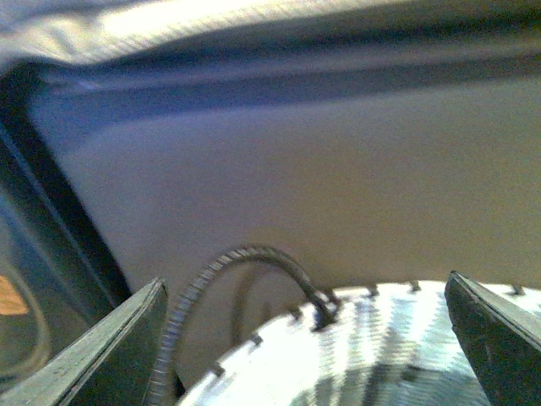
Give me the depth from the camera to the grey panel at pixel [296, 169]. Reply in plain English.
The grey panel at pixel [296, 169] sits 9.7 inches from the camera.
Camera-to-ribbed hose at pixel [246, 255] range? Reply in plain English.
The depth of the ribbed hose at pixel [246, 255] is 9.0 inches.
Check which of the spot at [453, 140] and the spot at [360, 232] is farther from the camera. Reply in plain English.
Between the spot at [453, 140] and the spot at [360, 232], the object deeper in the scene is the spot at [360, 232].
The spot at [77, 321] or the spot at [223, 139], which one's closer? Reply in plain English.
Looking at the spot at [223, 139] and the spot at [77, 321], the camera sits closer to the spot at [223, 139].
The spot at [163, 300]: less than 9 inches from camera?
Yes
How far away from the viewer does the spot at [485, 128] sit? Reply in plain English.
The distance from the camera to the spot at [485, 128] comes out to 8.5 inches.
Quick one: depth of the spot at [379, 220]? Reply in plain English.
From the viewpoint of this photo, the spot at [379, 220] is 10.4 inches away.
